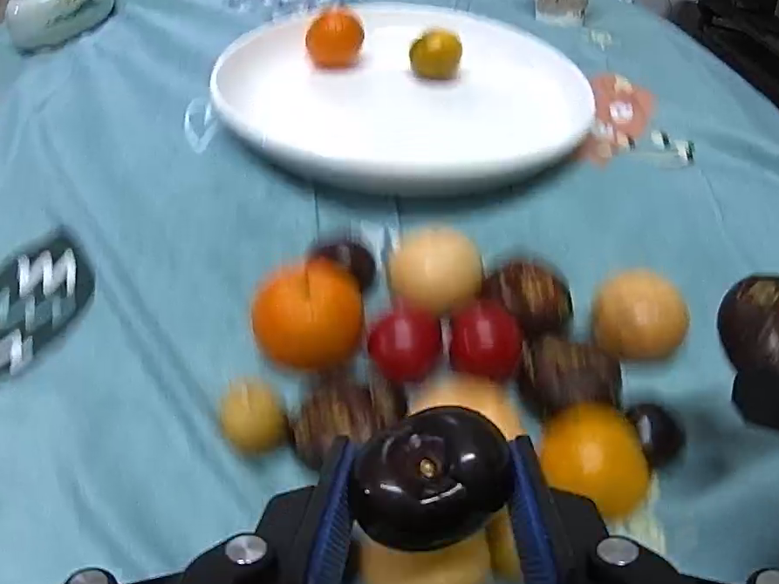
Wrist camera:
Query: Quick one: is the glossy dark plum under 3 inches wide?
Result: yes
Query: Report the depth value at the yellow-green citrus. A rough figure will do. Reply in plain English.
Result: Approximately 14 inches.
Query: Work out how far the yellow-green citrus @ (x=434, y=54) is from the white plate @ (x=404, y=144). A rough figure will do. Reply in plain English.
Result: ~4 inches
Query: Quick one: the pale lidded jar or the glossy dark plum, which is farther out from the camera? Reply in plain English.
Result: The pale lidded jar lies farther out.
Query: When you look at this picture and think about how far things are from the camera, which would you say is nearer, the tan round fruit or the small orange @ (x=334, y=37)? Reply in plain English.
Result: It's the tan round fruit.
